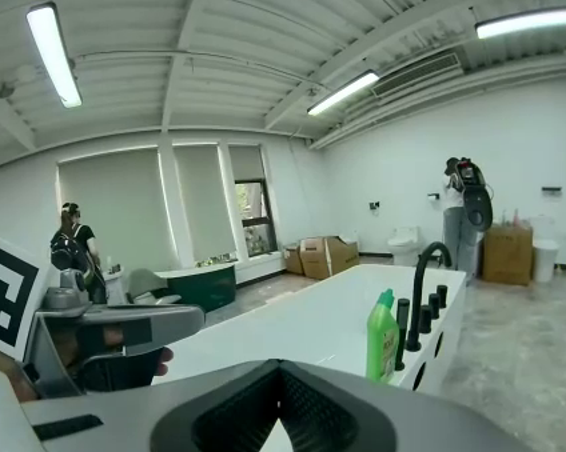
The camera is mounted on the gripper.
Estimate depth: the bottle @ (383, 335). Use metres. Digits only. Answer: 0.32
Is the point at (313, 222) in excess of 8.3 m from the lens? Answer: No.
Give me the range from the camera to the point at (397, 162). Use metres. Digits only. Answer: 3.19
